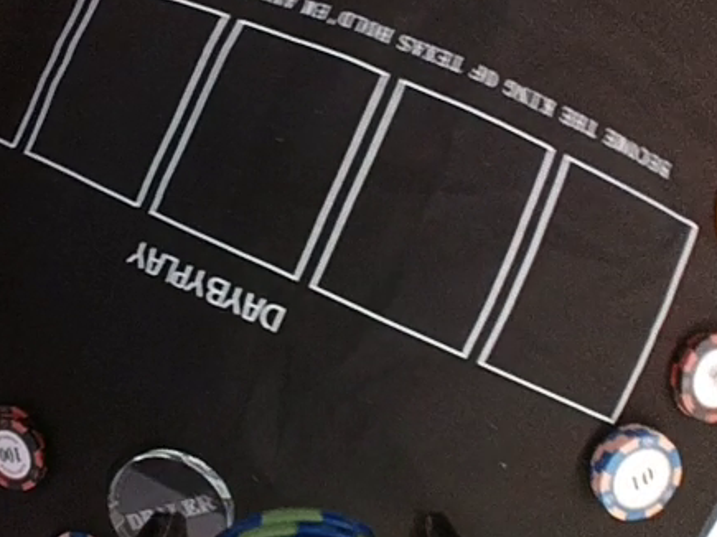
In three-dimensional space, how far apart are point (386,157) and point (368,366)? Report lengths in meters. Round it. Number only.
0.09
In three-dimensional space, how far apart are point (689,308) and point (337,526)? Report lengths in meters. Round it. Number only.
0.21
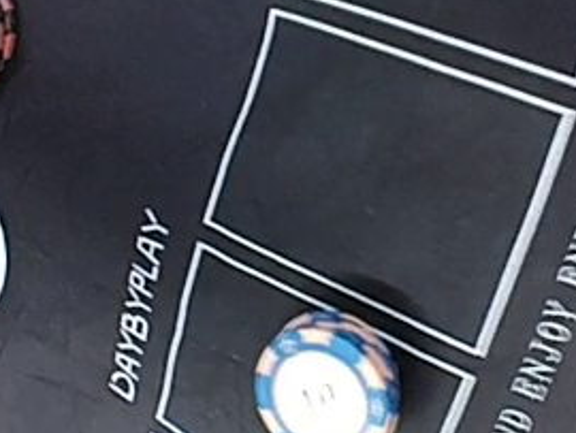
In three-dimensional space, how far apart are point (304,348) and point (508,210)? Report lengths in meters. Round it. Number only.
0.07
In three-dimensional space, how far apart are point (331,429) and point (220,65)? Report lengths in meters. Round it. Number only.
0.11
